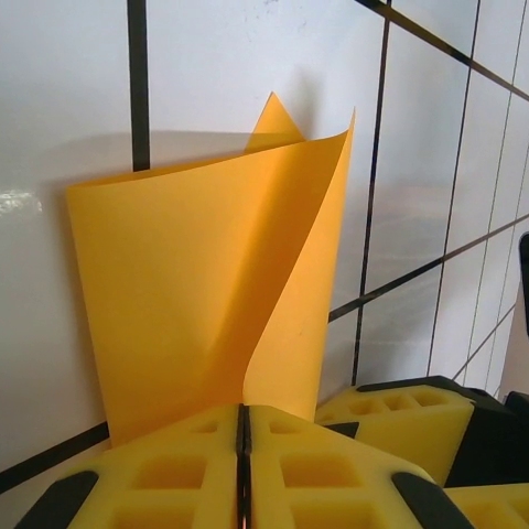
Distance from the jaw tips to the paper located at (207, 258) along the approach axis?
The axial distance from the jaws to the paper located at (207, 258) is 15 mm.
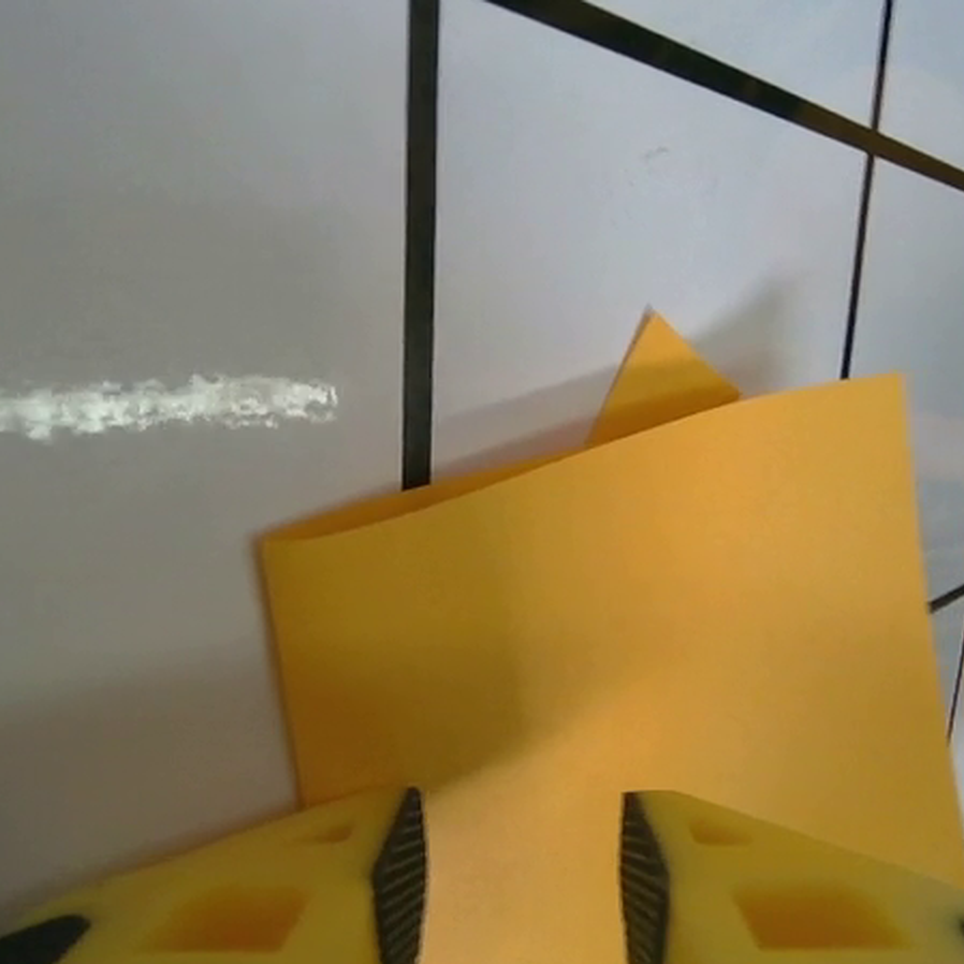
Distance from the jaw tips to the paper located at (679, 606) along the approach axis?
The axial distance from the jaws to the paper located at (679, 606) is 34 mm.
